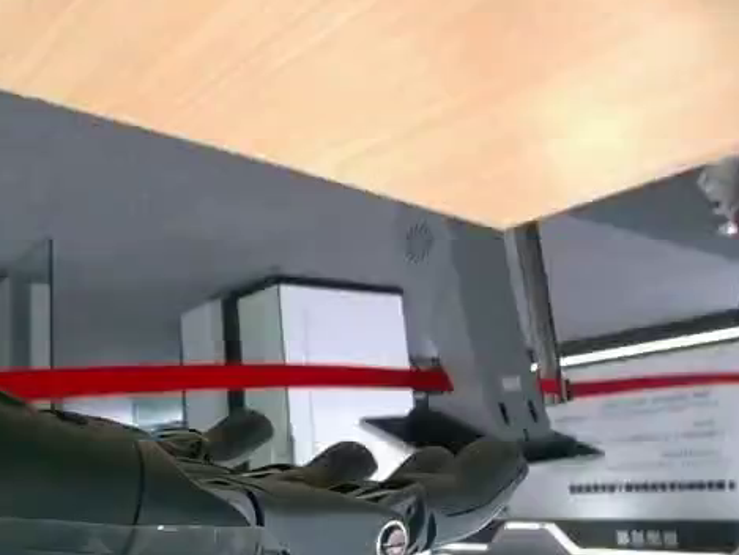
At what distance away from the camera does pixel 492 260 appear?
1622 millimetres

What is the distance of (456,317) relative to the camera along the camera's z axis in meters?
1.539

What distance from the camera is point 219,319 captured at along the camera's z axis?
398.2 cm

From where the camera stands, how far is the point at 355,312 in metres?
3.911

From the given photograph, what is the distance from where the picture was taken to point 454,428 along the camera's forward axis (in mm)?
1486

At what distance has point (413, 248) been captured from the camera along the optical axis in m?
1.668
